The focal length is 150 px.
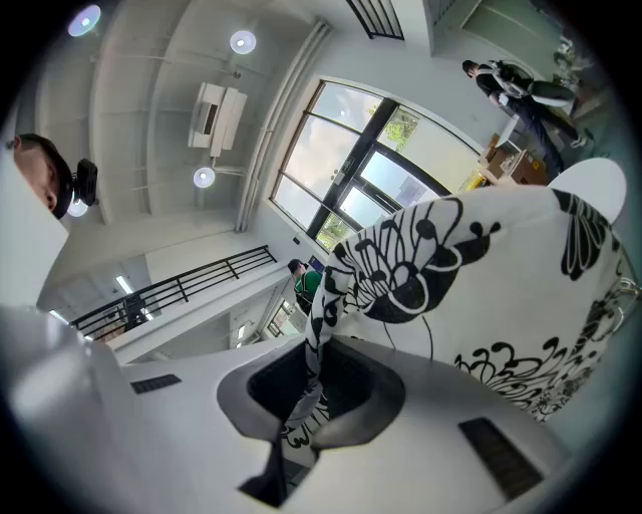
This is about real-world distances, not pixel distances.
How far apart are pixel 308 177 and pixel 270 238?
2.052m

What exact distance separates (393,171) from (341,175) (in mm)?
1030

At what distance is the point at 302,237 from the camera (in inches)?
145.00

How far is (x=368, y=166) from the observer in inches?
100.55

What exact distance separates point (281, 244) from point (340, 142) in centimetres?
292.7

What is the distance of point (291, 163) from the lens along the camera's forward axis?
11.664ft

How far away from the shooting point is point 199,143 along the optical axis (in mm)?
2271

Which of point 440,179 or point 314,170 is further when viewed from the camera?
point 314,170

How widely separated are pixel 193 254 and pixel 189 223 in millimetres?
1188

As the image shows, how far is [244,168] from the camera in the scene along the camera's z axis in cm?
368.8

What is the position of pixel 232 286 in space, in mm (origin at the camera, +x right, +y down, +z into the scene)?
(-1836, 579, 2971)

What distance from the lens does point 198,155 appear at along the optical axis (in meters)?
2.835

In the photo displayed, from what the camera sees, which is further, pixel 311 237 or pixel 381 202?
pixel 311 237

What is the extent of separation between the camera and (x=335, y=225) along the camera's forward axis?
3441 mm

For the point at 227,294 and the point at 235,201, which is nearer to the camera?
the point at 227,294

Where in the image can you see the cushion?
[483, 270]

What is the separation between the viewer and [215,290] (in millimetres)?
2723

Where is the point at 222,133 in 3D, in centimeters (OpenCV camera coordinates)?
(-211.2, -279.3, 242.3)
